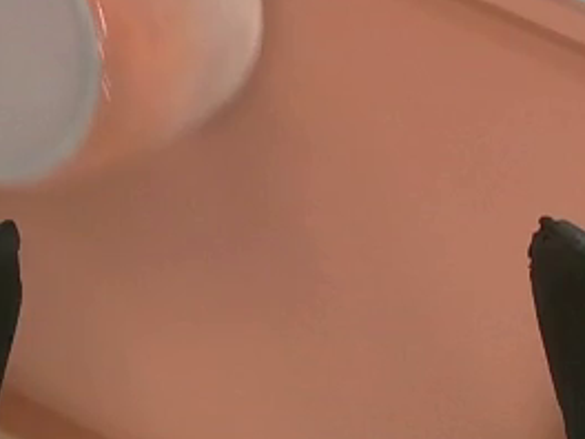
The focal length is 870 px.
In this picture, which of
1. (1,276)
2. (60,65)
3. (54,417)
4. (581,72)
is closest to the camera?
(1,276)

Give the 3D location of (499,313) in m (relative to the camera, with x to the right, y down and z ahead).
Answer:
(0.072, 0.032, 0.307)

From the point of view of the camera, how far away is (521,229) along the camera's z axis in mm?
297

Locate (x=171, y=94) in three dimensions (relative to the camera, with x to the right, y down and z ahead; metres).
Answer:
(-0.034, -0.035, 0.239)

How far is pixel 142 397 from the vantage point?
34.7 centimetres

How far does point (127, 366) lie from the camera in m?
0.34

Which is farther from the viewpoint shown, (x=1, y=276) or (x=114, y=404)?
(x=114, y=404)

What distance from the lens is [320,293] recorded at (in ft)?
1.05

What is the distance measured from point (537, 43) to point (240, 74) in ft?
0.32

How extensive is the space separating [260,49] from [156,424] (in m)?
0.15

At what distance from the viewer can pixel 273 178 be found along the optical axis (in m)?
0.31

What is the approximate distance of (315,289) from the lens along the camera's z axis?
0.32 m

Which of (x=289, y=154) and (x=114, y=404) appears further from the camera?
(x=114, y=404)

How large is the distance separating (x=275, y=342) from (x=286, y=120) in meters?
0.08

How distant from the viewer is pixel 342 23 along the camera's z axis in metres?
0.29

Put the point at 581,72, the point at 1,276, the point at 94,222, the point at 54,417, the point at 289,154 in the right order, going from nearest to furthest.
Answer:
1. the point at 1,276
2. the point at 581,72
3. the point at 289,154
4. the point at 94,222
5. the point at 54,417

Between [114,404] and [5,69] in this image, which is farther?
[114,404]

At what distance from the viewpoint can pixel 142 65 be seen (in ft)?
0.73

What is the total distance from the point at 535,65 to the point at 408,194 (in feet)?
0.20

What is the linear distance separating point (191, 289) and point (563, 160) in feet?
0.47

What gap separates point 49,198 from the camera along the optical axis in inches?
13.09

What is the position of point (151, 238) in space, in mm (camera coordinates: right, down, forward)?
(-53, 7, 328)

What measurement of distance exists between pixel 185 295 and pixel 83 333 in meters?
0.05
